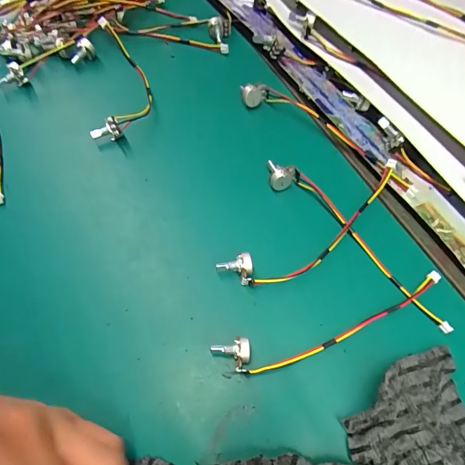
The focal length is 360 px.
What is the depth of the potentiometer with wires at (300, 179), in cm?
26.1
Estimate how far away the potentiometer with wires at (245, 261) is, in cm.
25.9
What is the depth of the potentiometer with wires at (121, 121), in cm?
31.4
